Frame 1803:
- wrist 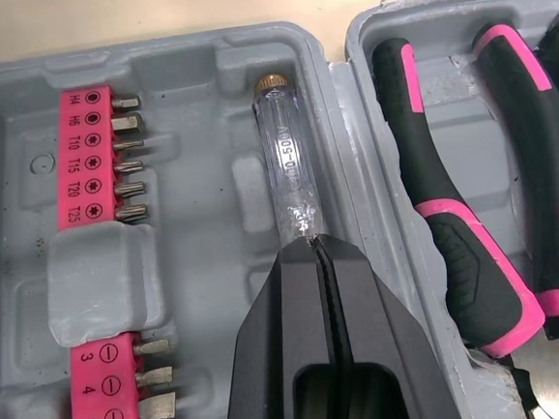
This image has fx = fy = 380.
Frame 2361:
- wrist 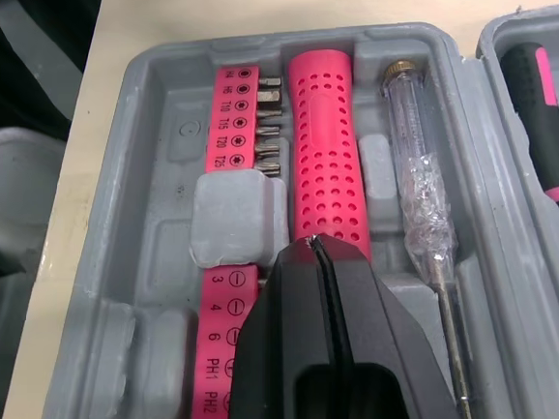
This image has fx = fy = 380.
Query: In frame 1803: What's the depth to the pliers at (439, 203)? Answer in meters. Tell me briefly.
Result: The z-distance from the camera to the pliers at (439, 203) is 0.108 m.
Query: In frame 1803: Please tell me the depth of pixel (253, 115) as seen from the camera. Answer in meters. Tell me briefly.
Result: Looking through the camera, pixel (253, 115) is about 0.128 m away.
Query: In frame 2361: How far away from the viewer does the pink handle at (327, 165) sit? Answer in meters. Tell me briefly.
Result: Relative to the camera, the pink handle at (327, 165) sits at a depth of 0.118 m.
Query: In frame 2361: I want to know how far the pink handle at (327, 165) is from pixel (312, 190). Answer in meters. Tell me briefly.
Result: Measured point to point, the pink handle at (327, 165) and pixel (312, 190) are 0.010 m apart.
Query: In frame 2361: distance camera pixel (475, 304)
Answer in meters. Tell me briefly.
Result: Looking through the camera, pixel (475, 304) is about 0.097 m away.
